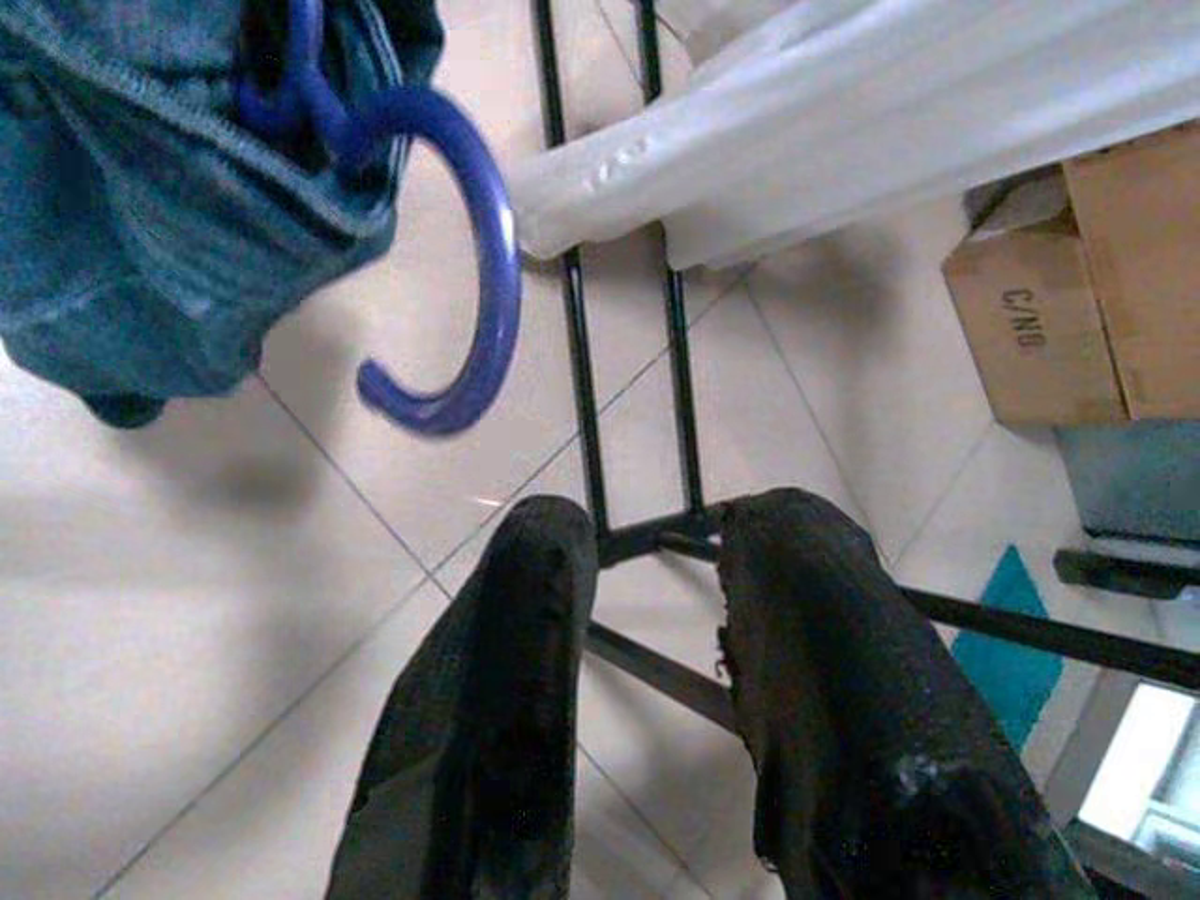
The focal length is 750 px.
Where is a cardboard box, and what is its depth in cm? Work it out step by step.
Position in the image: (1019, 280)
Endpoints: (967, 335), (1092, 296)
Span in the image = sqrt((1092 - 967)**2 + (335 - 296)**2) = 131 px
Real span ~ 19.6 cm
Depth = focal length * real span / span in the image = 750 * 19.6 / 131 = 112.2 cm
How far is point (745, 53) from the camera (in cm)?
51.0
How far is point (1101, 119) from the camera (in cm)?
43.4
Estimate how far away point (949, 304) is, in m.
1.205
